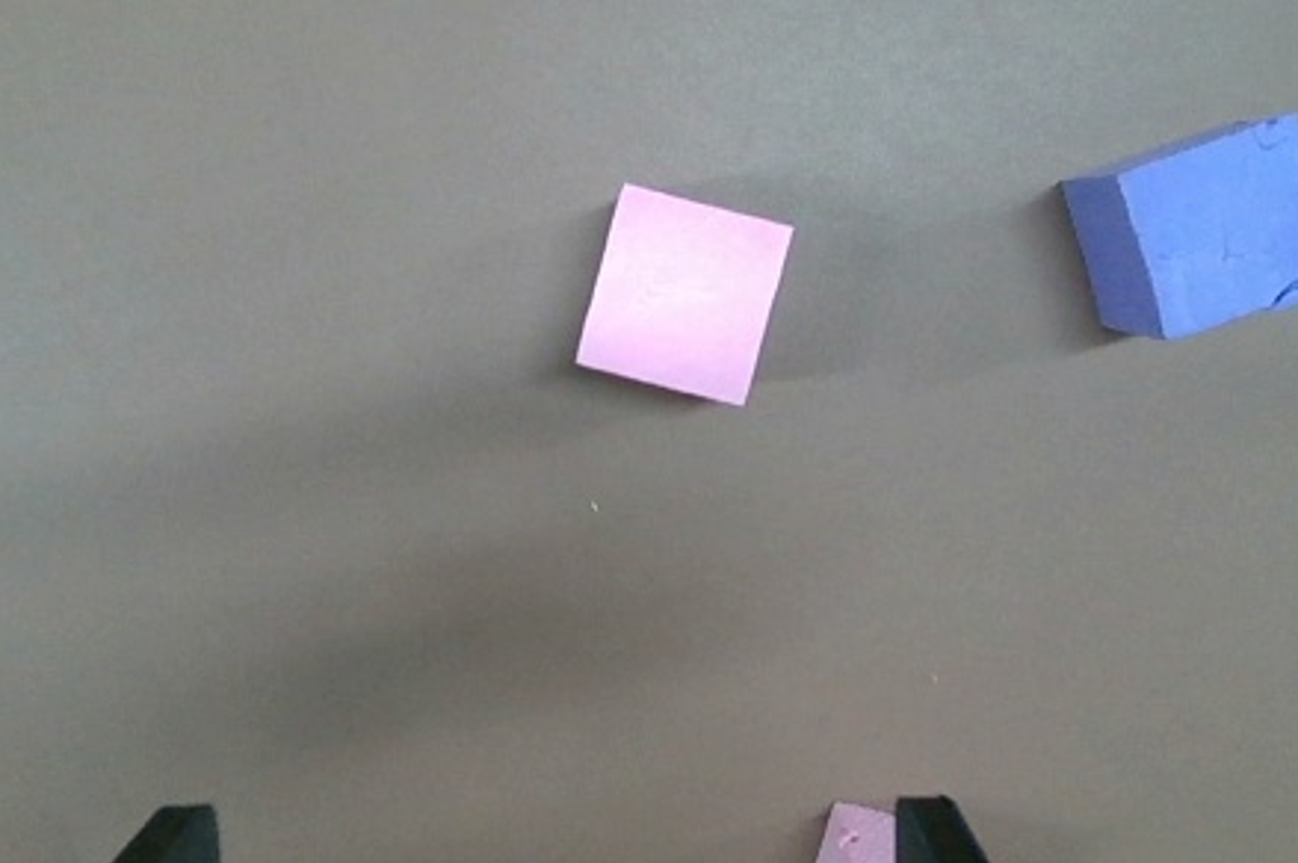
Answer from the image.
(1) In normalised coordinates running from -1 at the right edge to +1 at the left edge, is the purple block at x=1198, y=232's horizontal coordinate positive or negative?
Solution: Negative
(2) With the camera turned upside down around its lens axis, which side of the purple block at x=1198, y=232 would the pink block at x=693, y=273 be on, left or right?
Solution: Right
